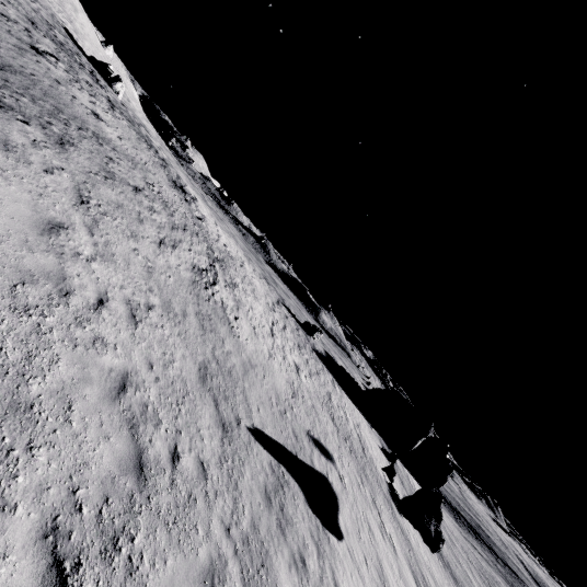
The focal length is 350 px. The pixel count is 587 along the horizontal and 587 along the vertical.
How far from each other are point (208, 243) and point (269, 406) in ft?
36.4

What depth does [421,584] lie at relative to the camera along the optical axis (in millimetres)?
21470

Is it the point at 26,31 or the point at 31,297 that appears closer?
the point at 31,297

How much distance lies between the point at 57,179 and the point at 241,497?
10.0m

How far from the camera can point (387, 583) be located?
15.5 metres

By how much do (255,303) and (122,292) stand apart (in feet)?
46.7

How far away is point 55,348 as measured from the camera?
6189mm

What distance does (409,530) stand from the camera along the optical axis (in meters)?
27.8

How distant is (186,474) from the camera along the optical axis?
24.6ft

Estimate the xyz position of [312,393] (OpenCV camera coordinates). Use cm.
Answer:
(123, 680, 2366)

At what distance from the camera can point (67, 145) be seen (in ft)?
37.4

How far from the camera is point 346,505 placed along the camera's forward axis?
16593 millimetres

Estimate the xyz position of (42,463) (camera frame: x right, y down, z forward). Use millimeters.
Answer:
(-3575, 2419, 4806)

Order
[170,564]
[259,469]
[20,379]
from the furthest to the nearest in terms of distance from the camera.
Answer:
[259,469] > [170,564] > [20,379]

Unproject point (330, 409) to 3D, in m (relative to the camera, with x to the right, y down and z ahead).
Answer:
(2.64, 8.59, 25.96)

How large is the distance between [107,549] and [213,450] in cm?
417

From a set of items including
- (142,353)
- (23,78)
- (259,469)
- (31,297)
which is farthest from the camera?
(23,78)

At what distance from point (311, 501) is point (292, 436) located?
2.90 m

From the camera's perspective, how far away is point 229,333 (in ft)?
50.7

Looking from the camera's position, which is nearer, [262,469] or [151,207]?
[262,469]

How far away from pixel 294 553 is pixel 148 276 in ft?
30.8

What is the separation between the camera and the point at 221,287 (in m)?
18.4

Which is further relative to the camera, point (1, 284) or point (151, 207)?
point (151, 207)
